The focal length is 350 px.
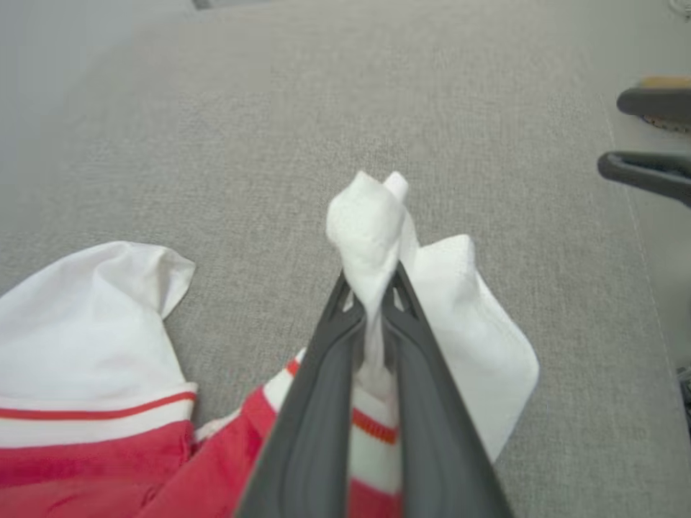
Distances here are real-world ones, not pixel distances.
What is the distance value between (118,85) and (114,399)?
29.2 cm

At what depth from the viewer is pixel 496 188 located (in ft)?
0.662

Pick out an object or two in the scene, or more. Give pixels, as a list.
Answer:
- bunched white sleeve (366, 216)

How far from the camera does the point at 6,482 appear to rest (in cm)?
13.7

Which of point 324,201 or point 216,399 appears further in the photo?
point 324,201

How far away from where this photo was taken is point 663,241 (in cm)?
51.2

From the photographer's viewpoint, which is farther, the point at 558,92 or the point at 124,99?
the point at 124,99

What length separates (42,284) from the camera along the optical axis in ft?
0.539

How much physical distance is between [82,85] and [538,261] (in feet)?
1.383

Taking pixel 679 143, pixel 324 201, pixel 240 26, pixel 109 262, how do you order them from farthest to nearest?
pixel 679 143
pixel 240 26
pixel 324 201
pixel 109 262

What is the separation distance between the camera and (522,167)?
20.8cm

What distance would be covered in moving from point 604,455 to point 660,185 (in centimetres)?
11.4

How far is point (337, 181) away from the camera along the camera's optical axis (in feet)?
0.700

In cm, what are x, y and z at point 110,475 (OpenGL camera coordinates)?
(-9.3, -8.6, -14.1)

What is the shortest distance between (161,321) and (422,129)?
0.625 feet

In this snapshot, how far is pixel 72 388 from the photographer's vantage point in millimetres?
154

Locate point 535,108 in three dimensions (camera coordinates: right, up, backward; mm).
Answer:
(132, 105, -232)

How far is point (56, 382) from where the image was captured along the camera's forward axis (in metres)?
0.154
